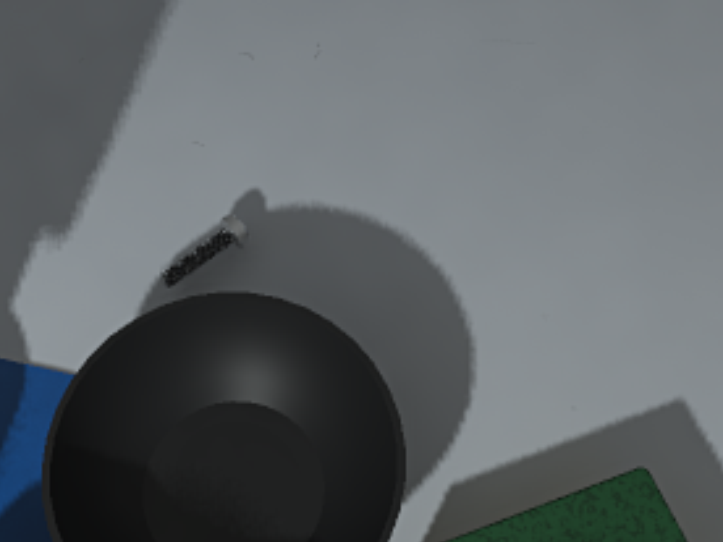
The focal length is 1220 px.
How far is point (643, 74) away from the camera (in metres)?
0.56

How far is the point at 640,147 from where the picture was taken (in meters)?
0.55

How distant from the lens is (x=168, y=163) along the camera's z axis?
551 millimetres

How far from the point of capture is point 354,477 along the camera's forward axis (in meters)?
0.47
